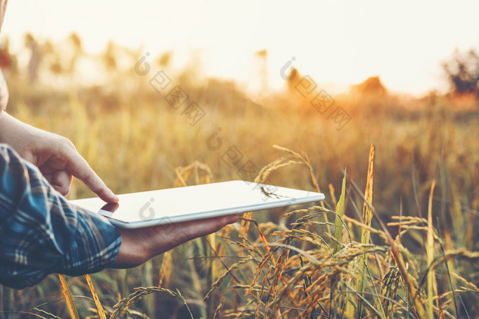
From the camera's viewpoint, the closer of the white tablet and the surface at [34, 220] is the surface at [34, 220].
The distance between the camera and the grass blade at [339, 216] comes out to 551 millimetres.
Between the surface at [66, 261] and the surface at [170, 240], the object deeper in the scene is the surface at [170, 240].
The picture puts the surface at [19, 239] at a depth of 459 millimetres.
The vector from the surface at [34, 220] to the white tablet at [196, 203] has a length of 206 millimetres.
